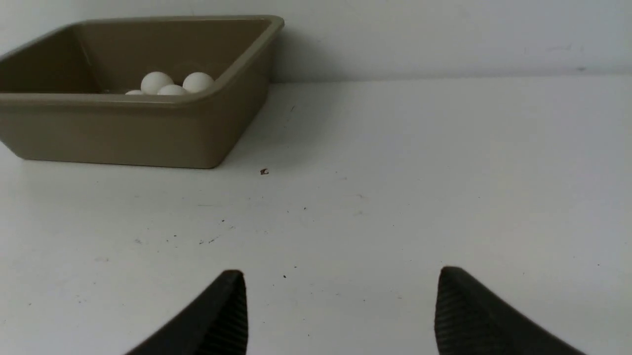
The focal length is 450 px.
Pixel (515, 73): how much farther than pixel (511, 247)?
Answer:
9.2 inches
Using depth, how far is pixel (511, 247) from pixel (180, 57)?
Answer:
18.4 inches
As seen in the photo, which lies farther from the camera: pixel (161, 258) or pixel (420, 153)?
Answer:
pixel (420, 153)
Give the 3D distance separating pixel (515, 73) and pixel (420, 153).
Answer:
8.6 inches
how far pixel (278, 203) from pixel (161, 258)
Answer:
4.1 inches
depth from camera for pixel (278, 203)
Answer:
15.5 inches
Please tell me the depth of pixel (180, 57) as seen from the camera.
Answer:
23.2 inches
How far back from the lens is pixel (454, 167)?
Answer:
16.2 inches
